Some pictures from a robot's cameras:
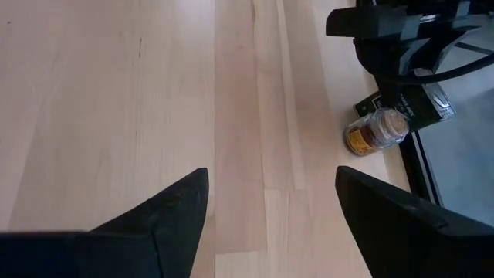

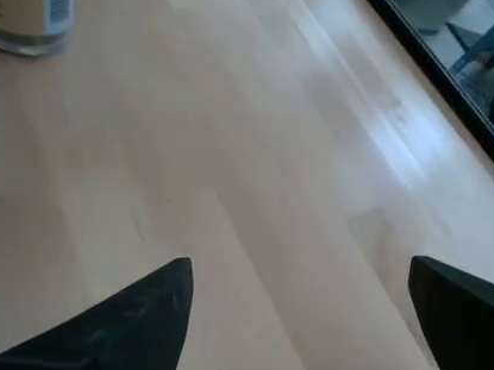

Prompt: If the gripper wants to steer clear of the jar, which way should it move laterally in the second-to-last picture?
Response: left

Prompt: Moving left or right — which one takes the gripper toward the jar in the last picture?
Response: left

